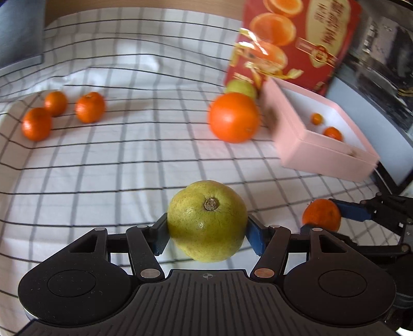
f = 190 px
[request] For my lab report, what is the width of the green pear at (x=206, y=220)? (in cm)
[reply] Just about 5.1cm.
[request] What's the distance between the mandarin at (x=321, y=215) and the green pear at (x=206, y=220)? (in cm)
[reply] About 11.3cm.
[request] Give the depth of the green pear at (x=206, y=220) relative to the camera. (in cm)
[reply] Maybe 10.7cm.
